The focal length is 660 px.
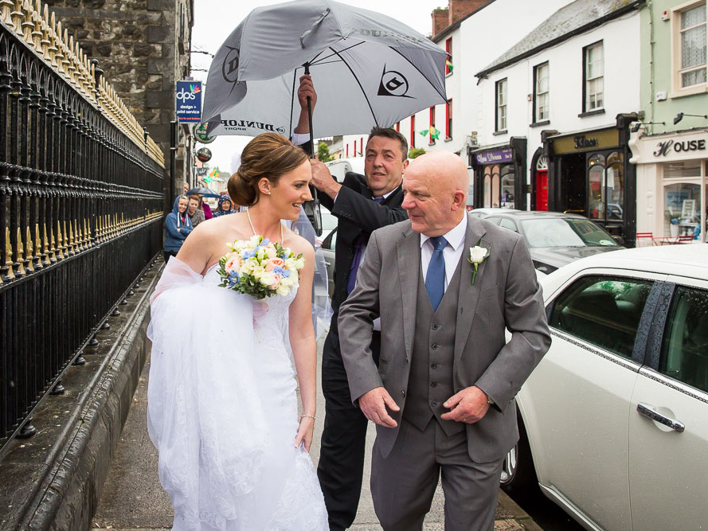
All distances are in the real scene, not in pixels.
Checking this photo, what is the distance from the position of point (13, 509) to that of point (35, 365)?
1101 millimetres

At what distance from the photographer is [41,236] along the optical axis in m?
3.68

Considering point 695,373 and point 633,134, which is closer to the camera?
point 695,373

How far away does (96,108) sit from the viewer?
5.27 metres

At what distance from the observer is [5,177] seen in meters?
2.92

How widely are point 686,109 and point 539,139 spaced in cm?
716

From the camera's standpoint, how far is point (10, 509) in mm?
2515

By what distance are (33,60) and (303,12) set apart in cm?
143

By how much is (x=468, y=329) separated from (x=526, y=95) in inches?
929

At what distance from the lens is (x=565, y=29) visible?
73.0 feet

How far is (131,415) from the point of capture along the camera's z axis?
207 inches

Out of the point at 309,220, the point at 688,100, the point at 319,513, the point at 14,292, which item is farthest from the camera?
the point at 688,100

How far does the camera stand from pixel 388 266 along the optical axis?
280cm

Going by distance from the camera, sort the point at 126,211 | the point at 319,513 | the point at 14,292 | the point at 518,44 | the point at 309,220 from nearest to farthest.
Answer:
the point at 319,513
the point at 14,292
the point at 309,220
the point at 126,211
the point at 518,44

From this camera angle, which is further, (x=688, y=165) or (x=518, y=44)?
(x=518, y=44)

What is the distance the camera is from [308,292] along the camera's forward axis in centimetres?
288

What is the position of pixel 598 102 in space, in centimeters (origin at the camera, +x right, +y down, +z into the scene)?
(774, -517, 2083)

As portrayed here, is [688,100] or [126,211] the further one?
[688,100]

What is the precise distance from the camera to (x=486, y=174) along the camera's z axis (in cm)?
2857

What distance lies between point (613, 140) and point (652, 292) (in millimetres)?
18333

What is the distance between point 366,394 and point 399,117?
2737 millimetres

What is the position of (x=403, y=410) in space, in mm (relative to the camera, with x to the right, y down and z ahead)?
(203, 596, 2724)

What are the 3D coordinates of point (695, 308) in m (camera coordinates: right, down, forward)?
(1.51, 0.19, 2.89)
